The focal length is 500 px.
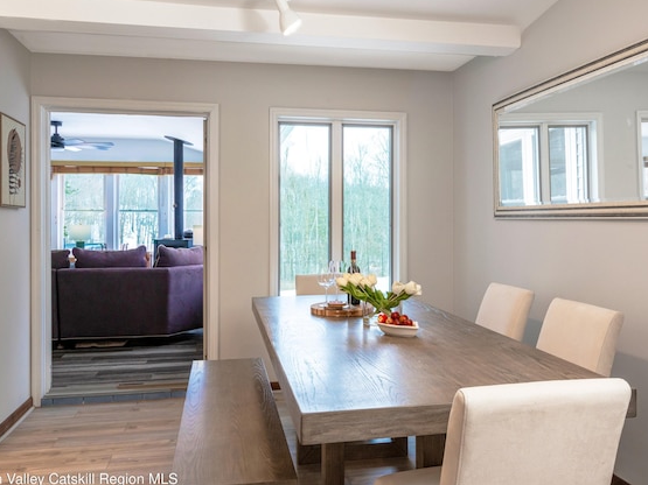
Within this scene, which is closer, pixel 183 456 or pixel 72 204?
pixel 183 456

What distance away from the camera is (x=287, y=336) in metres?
2.02

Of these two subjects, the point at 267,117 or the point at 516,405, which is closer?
the point at 516,405

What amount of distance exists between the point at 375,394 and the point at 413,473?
45 centimetres

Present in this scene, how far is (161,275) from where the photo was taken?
4.95 meters

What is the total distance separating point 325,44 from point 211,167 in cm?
123

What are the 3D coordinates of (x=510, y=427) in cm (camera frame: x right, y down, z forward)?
(40, 39, 105)

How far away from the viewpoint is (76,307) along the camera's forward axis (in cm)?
482

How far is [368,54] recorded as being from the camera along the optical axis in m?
3.53

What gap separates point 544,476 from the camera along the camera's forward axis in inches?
44.3

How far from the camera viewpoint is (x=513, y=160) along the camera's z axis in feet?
10.4

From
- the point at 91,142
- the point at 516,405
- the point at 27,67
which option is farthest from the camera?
the point at 91,142

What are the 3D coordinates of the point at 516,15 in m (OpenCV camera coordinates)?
(1.15, -1.35, 2.96)

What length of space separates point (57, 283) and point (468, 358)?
170 inches

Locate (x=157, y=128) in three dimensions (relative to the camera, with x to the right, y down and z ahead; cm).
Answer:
(-256, -174, 763)

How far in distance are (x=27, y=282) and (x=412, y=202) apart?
2856mm

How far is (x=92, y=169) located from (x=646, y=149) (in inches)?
346

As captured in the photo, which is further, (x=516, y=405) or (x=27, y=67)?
(x=27, y=67)

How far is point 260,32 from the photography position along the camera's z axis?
285 centimetres

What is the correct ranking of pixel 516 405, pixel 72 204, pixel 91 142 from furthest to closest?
pixel 72 204, pixel 91 142, pixel 516 405

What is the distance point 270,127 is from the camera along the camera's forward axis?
3772 mm

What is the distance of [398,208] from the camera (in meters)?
4.00

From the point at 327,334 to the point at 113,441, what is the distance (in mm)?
1666
